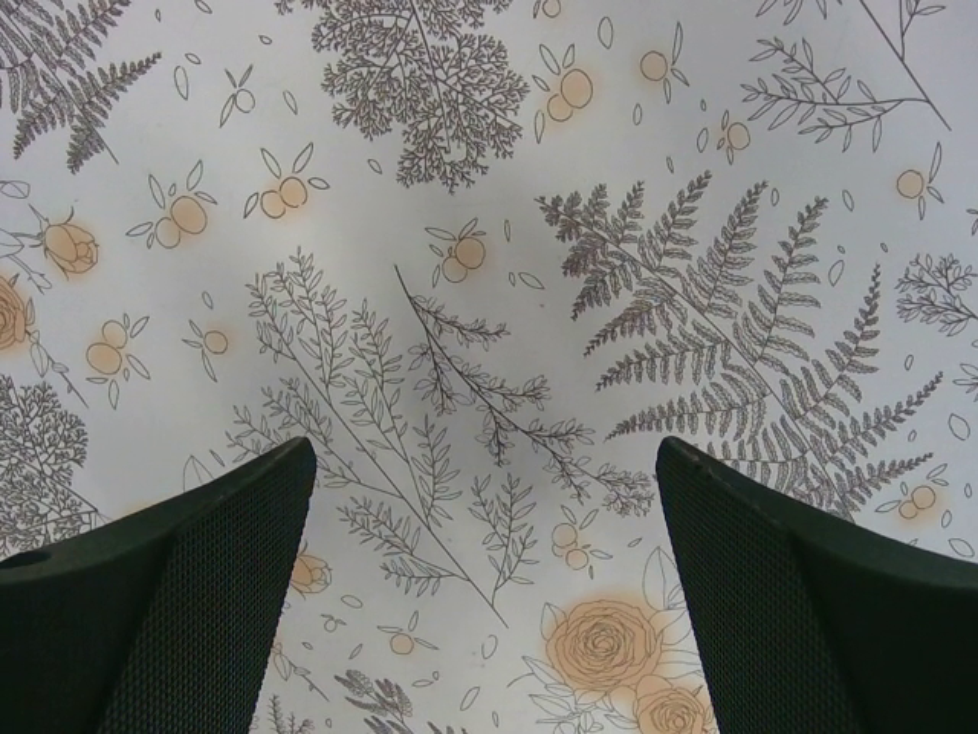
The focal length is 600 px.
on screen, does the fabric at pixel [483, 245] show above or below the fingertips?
In the shot, the fabric at pixel [483, 245] is above the fingertips.
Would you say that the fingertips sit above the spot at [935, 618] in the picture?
Yes.
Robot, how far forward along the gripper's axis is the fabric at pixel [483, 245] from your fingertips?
Close to 0.076 m.
